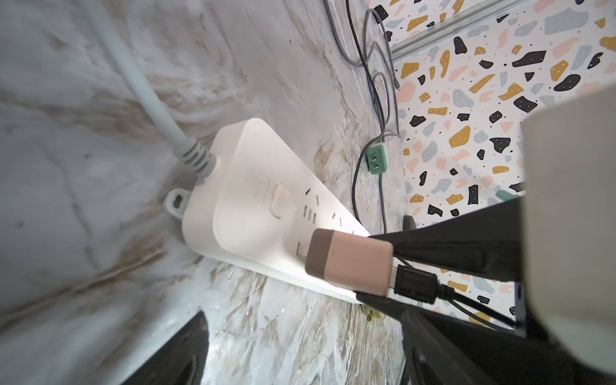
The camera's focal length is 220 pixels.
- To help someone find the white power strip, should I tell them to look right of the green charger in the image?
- No.
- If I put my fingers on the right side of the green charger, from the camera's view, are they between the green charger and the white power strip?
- No.
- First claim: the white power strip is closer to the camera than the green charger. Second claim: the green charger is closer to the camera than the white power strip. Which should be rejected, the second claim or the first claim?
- The second claim.
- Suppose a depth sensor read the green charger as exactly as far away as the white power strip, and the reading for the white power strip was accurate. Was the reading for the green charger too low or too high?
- Too low.
